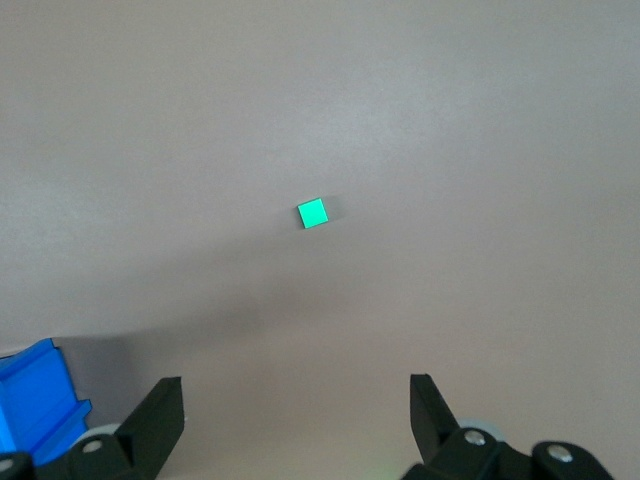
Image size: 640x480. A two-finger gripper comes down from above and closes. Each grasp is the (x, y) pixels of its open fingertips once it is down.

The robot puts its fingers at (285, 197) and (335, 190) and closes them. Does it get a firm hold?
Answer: No

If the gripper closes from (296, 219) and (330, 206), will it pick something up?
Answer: Yes

